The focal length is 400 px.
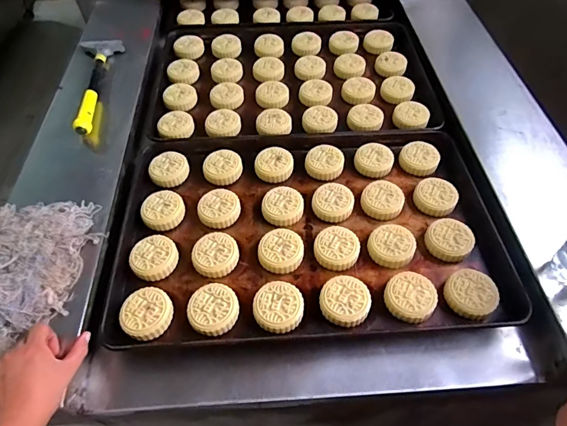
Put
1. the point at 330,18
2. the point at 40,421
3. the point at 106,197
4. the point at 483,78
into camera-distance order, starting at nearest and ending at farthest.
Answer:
the point at 40,421, the point at 106,197, the point at 483,78, the point at 330,18

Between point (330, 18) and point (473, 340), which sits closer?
point (473, 340)

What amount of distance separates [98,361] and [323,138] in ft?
1.761

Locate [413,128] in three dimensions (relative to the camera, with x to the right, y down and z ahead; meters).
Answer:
(0.261, -0.169, 0.790)

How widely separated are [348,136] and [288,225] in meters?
0.224

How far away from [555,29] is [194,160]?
1.464 m

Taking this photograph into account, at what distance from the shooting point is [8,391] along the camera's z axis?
0.445 meters

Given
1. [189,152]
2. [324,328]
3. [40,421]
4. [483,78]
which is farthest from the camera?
[483,78]

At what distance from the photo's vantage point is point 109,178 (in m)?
0.686

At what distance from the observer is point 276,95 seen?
856 mm

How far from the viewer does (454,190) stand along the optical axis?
0.684 meters

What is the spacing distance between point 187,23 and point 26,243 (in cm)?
74.5

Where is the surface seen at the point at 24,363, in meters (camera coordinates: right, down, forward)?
(-0.301, 0.174, 0.458)

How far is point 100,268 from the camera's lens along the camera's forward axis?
0.608 m

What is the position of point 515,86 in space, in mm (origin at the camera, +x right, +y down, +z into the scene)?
(492, -267, 838)

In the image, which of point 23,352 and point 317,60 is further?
point 317,60

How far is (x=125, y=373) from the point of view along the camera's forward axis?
58.6cm

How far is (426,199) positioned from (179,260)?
1.404 ft

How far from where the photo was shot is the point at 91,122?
769 millimetres

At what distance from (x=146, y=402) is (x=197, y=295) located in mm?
155

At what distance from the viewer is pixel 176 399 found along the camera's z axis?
0.537 m

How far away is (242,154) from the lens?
0.751 m

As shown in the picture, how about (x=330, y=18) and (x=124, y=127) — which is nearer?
(x=124, y=127)
